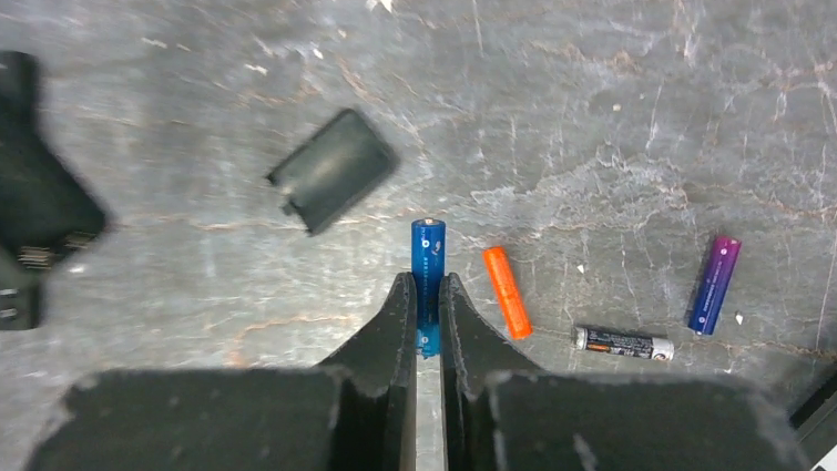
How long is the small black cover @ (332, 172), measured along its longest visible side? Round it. It comes to about 6 centimetres.
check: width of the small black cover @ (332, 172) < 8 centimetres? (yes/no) yes
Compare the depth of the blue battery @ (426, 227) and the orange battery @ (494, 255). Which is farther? The orange battery is the more distant one.
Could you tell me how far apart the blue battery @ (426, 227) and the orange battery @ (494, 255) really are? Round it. That's roughly 8 centimetres.
